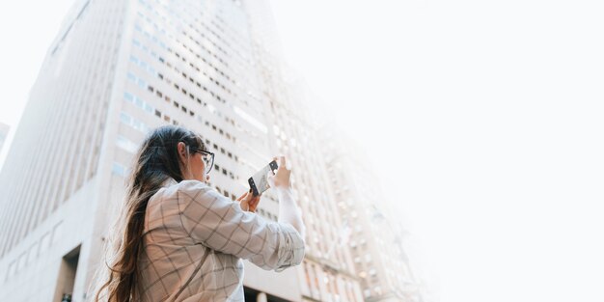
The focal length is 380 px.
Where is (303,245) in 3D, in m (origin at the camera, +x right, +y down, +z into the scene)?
(0.01, 0.50, 2.00)

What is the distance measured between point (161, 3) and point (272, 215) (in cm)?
3118

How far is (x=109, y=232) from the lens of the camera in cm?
224

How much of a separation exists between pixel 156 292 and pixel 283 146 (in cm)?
5661

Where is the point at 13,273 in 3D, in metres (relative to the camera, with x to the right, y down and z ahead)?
(-21.37, 9.09, 28.17)

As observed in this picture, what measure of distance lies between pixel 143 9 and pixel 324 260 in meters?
35.0

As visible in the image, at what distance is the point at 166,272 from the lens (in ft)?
5.79

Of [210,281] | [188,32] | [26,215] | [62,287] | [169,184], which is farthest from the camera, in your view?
[188,32]

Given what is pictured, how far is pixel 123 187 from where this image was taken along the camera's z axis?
2.37 metres

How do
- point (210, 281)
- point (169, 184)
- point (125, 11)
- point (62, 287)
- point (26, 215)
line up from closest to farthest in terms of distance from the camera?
1. point (210, 281)
2. point (169, 184)
3. point (62, 287)
4. point (26, 215)
5. point (125, 11)

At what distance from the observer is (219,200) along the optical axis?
1.86 metres

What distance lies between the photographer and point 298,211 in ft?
7.09

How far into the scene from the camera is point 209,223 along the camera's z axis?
180cm

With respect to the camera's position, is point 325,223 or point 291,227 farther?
point 325,223

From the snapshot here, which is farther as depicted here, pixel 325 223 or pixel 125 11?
pixel 325 223

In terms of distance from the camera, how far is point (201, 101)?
39.7 m

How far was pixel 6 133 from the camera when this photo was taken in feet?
257

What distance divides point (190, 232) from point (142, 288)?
36 cm

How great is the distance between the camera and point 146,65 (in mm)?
36062

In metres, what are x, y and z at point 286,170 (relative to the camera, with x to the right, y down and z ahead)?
(-0.10, 0.12, 2.46)

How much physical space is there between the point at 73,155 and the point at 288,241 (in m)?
35.2

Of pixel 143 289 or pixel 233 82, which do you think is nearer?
pixel 143 289

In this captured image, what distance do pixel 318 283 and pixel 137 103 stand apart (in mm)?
24179
